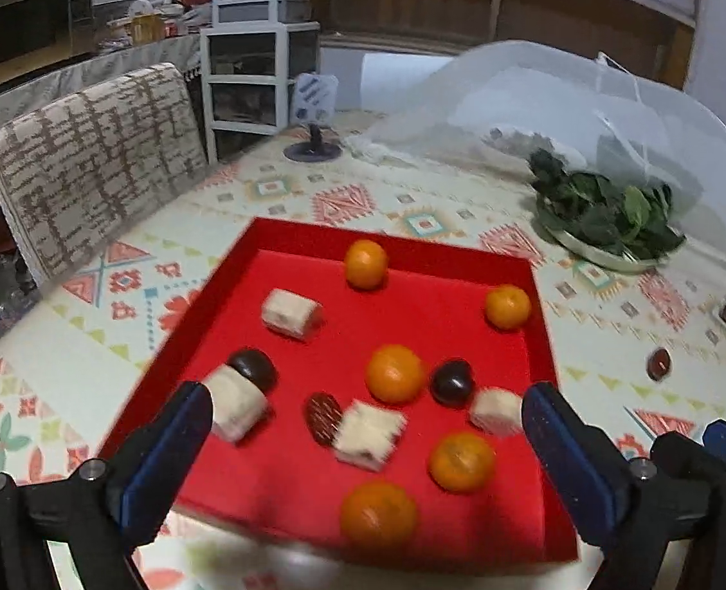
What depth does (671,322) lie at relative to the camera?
30.6 centimetres

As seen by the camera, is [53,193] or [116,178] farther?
[116,178]

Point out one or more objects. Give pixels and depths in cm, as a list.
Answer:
- chair (95, 165): 47.8 cm
- red tray (539, 325): 25.6 cm

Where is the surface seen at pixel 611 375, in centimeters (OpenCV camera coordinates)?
(19.1, 6.5, 25.8)

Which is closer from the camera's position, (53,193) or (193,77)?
(53,193)

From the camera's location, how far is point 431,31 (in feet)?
4.388

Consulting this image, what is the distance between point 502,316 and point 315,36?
60.32 inches

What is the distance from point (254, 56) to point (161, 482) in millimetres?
1558

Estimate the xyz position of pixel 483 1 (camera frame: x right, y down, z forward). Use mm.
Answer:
(469, -1135, 1175)

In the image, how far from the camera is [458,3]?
1223 mm

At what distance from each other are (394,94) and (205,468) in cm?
95.6

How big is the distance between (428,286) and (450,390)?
115mm

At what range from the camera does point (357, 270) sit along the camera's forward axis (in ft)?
0.969

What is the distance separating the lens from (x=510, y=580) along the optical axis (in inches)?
6.02

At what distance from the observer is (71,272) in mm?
306

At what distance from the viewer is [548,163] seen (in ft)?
1.328

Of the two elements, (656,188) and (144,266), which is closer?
(144,266)

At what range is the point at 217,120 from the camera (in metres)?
1.474
